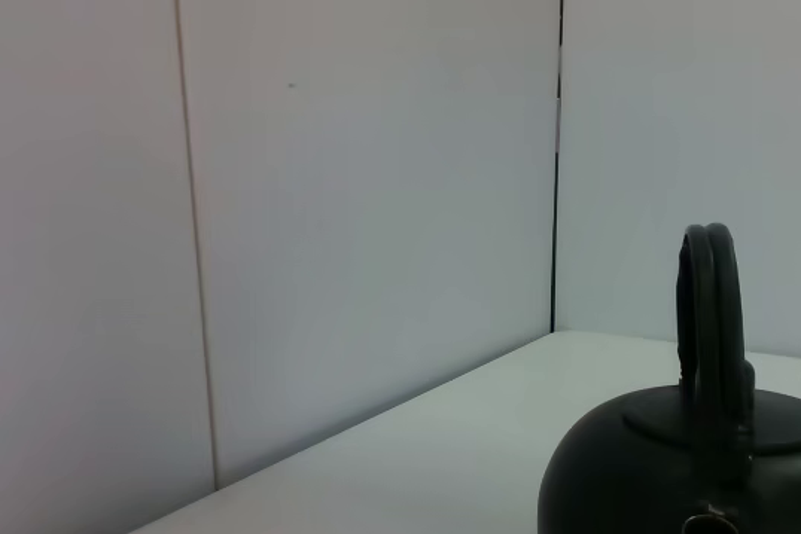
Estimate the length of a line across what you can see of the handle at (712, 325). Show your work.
True size ≈ 7.4 cm
Edge pixels: (707, 227), (720, 442)
Size in the image = √((720 - 707)² + (442 - 227)²) = 215 px
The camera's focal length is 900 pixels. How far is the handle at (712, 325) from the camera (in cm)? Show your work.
Depth = focal length × true size / size in the image = 900 × 7.4 / 215 = 31.0 cm
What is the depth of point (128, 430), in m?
0.45
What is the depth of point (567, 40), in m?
0.77
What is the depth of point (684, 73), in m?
0.73
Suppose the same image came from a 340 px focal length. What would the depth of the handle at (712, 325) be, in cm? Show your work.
Depth = focal length × true size / size in the image = 340 × 7.4 / 215 = 11.7 cm
